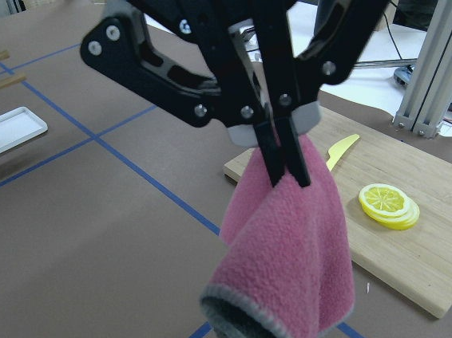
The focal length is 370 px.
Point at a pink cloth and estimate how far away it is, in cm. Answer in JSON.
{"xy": [284, 273], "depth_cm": 15.9}
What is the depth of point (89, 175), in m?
0.590
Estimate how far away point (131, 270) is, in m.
0.455
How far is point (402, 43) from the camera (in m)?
1.078
